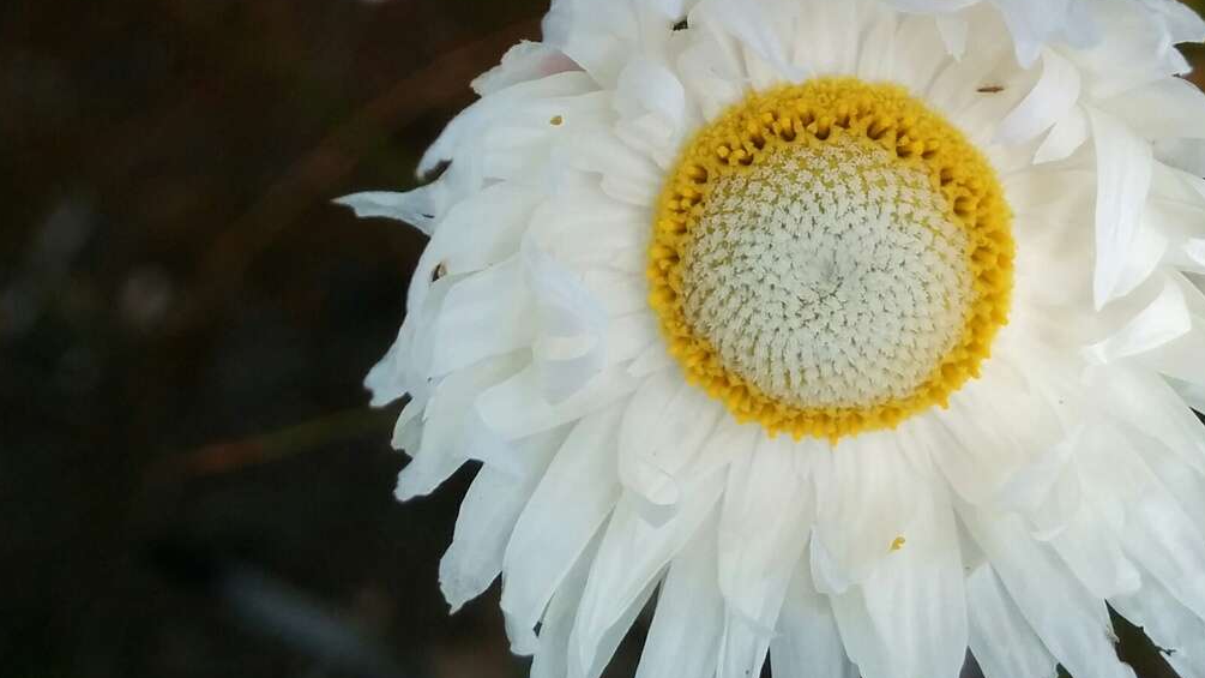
From this photo, how wide is the yellow disc floret? Use mm. Format: JSON
Answer:
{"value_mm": 17}
How far is the yellow disc floret at 830,258 to the white petal at 675,669? Use mm. Format: JSON
Answer:
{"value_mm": 21}
The white petal at 675,669 is how far from the camera? Use mm. Format: JSON
Answer:
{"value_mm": 110}
